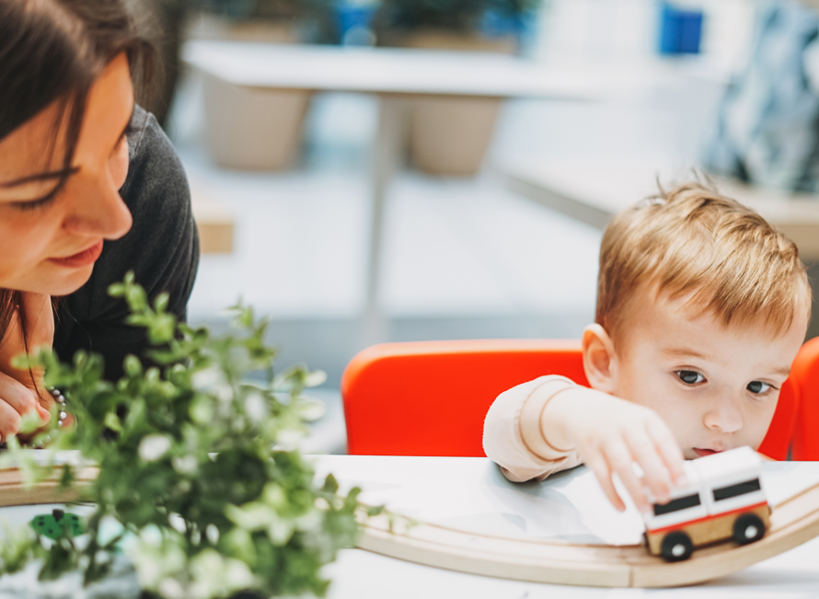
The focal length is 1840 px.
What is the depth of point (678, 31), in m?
6.80
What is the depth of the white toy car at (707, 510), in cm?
105.7
